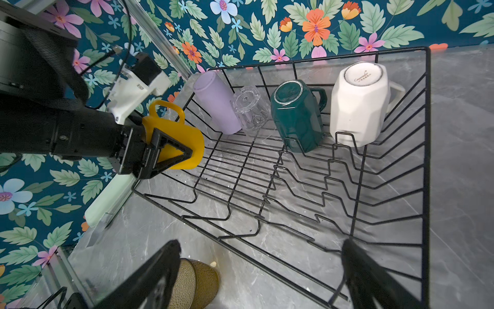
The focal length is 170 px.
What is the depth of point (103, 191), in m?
0.509
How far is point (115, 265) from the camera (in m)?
0.423
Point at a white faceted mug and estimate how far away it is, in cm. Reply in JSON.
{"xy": [361, 94], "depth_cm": 22.7}
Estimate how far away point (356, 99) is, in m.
0.233
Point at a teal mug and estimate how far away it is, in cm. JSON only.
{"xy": [296, 107], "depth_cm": 25.6}
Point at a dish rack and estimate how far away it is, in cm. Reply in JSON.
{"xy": [326, 205], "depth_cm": 30.2}
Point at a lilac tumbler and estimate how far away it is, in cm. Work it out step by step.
Location: (213, 92)
Opposite edges: (207, 112), (232, 92)
Span in the image = √((232 − 207)² + (112 − 92)²) = 32 px
Real span ≈ 7.1 cm
Depth = focal length × real span / span in the image = 170 × 7.1 / 32 = 37.7 cm
